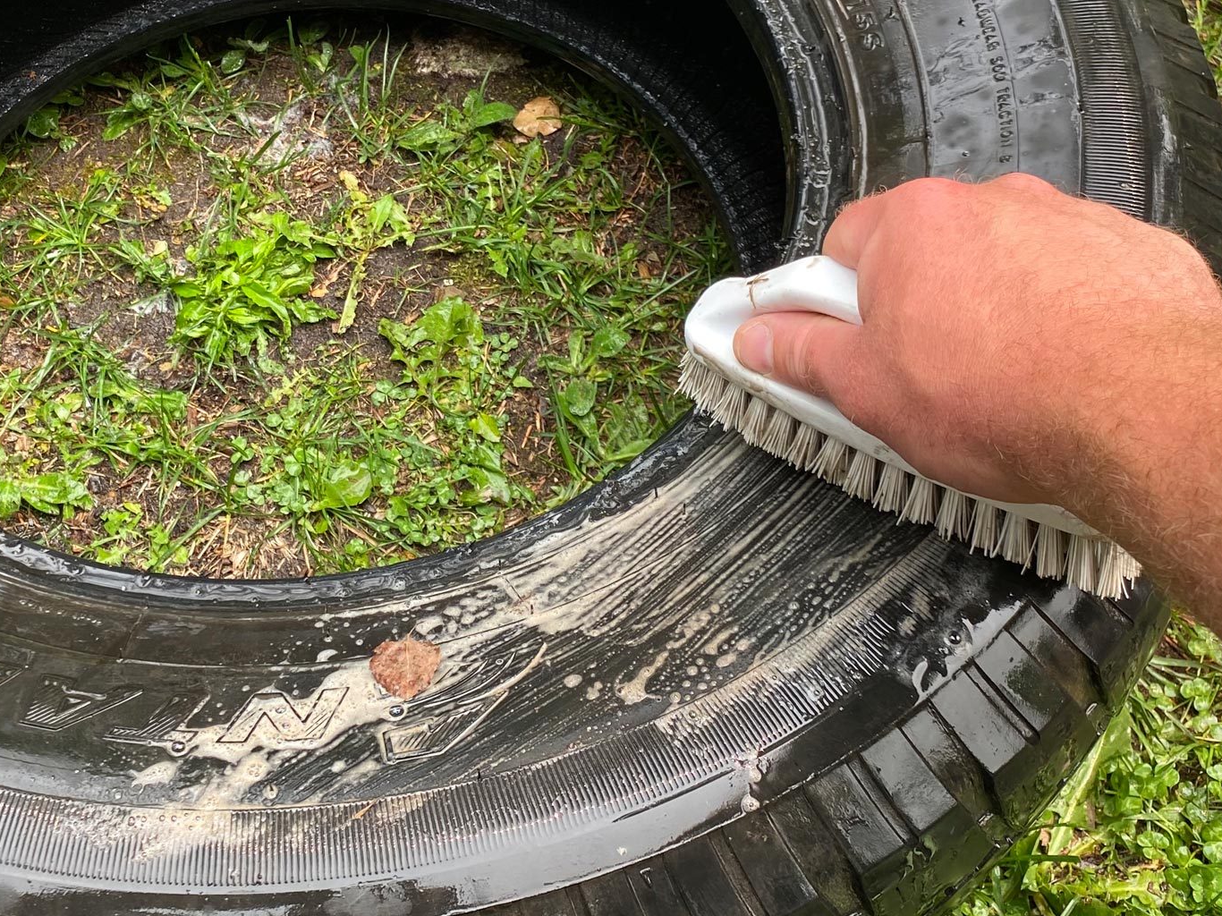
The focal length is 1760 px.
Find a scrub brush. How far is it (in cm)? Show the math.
Location: (861, 450)
Edges: (693, 313), (1119, 597)
Size in pixels = sqrt((1119 - 693)^2 + (597 - 313)^2) = 512 px
Real size: about 16.8 cm
Distance = focal length * real size / size in pixels = 1760 * 16.8 / 512 = 57.8 cm
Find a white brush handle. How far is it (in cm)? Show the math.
Location: (799, 403)
Edges: (708, 287), (1090, 532)
Size in pixels = sqrt((1090 - 708)^2 + (532 - 287)^2) = 454 px
Real size: about 15.1 cm
Distance = focal length * real size / size in pixels = 1760 * 15.1 / 454 = 58.5 cm
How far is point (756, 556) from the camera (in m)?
0.60
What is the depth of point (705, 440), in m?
0.63
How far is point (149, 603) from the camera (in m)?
0.61
